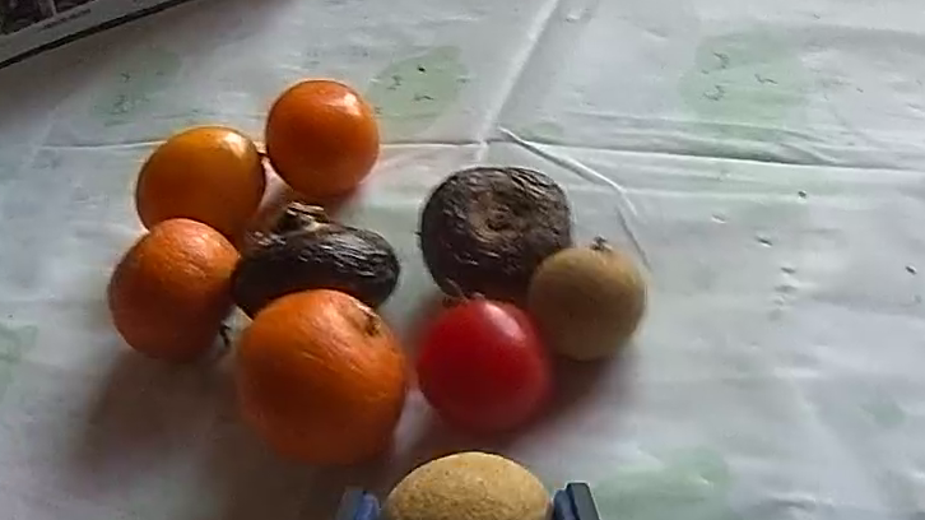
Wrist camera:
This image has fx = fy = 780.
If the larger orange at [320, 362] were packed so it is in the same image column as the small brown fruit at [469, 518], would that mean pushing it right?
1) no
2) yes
2) yes
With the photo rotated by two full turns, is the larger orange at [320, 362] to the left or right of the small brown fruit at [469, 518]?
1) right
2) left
2) left
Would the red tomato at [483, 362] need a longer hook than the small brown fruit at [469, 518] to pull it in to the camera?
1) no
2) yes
2) yes
